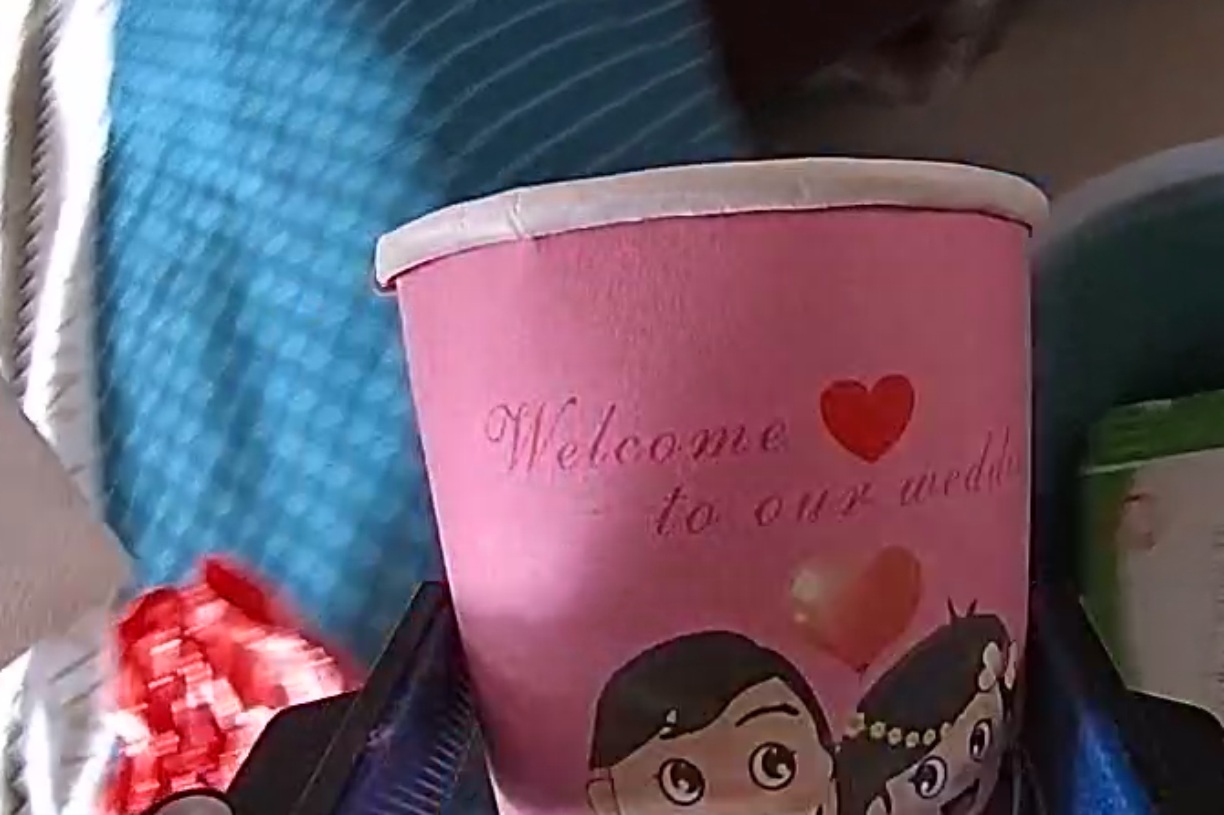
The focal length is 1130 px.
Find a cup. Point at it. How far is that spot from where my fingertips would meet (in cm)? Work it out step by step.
Where the fingertips would meet: at (755, 635), depth ~ 12.9 cm
Cup: at (717, 406), depth ~ 8.7 cm
Forward = object depth - fingertip depth = 8.7 - 12.9 = -4.2 cm
Right of the fingertips ~ -0.3 cm
Down from the fingertips ~ -3.0 cm
Distance = sqrt(forward**2 + right**2 + down**2) = sqrt((-4.2)**2 + (-0.3)**2 + (-3.0)**2) = 5.2 cm
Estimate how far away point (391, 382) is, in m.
0.26
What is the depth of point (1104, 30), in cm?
79.1
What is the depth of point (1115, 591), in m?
0.34
